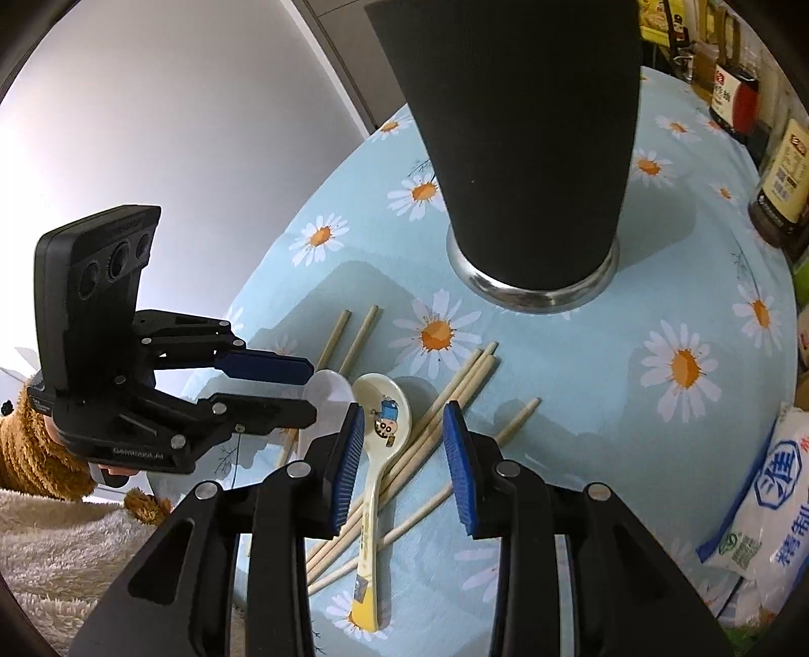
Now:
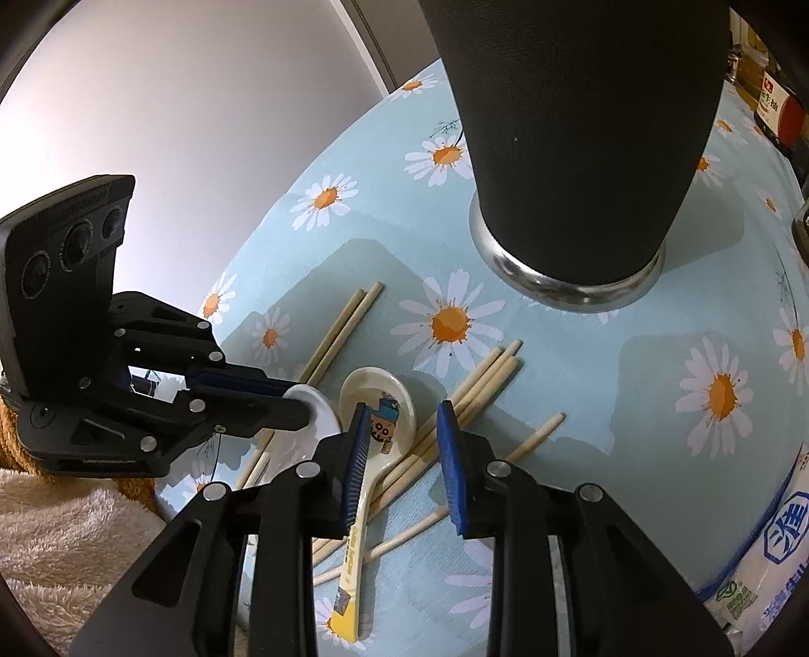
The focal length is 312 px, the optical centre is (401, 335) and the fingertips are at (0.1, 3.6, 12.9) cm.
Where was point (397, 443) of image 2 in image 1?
[398, 438]
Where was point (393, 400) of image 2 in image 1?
[392, 400]
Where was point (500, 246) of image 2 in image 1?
[473, 267]
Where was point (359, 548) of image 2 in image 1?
[372, 534]
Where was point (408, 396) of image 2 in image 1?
[404, 397]
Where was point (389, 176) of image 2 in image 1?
[375, 213]
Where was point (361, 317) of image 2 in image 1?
[360, 336]
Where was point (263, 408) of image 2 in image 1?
[276, 408]
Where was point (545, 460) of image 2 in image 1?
[526, 441]
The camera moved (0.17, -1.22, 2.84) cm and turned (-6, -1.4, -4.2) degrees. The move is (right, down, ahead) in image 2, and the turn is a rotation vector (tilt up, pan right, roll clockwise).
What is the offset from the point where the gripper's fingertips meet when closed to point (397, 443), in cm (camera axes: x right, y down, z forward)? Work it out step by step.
Match in image 1: (398, 438)
Lens distortion: small
With the camera's turn undone = (398, 438) rotated by (6, 1.4, 4.2) degrees = (399, 403)
Parallax in y = 403 - 443 = -40 px
Pixels from centre = 403 - 335 = 68 px
Depth = (focal length · move down - pixels from centre · move ahead) / parallax = (312 · (-1.22) - 68 · 2.84) / (-40) = (-380.64 - 193.12) / (-40) = -573.76 / (-40) = 14.3 cm
Right of the camera ≈ -0.2 cm
Down from the camera ≈ 5.2 cm
Offset = (right, down, depth) - fingertips = (-0.2, 5.2, 14.3) - (0.1, 3.6, 12.9) = (-0.3, 1.6, 1.4) cm
Would the fingertips close on that exact spot? no
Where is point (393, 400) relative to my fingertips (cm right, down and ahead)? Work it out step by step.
Match in image 1: (392, 400)
Lens distortion: small
With the camera's turn undone = (392, 400) rotated by (6, 1.4, 4.2) degrees = (396, 366)
Parallax in y = 366 - 400 = -34 px
Pixels from centre = 366 - 335 = 31 px
Depth = (focal length · move down - pixels from centre · move ahead) / parallax = (312 · (-1.22) - 31 · 2.84) / (-34) = (-380.64 - 88.04) / (-34) = -468.68 / (-34) = 13.8 cm
Right of the camera = (x - centre x) · depth / focal length = (393 - 401) · 13.8 / 312 = -0.4 cm
Down from the camera = (y - centre y) · depth / focal length = (400 - 335) · 13.8 / 312 = 2.9 cm
Offset = (right, down, depth) - fingertips = (-0.4, 2.9, 13.8) - (0.1, 3.6, 12.9) = (-0.5, -0.7, 0.9) cm
Would the fingertips close on that exact spot? maybe
